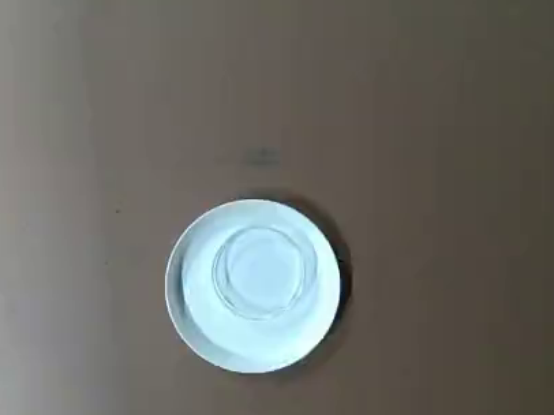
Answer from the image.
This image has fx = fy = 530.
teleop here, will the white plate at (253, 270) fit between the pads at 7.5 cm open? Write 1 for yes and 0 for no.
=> 0
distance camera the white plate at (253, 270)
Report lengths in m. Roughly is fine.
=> Approximately 0.57 m
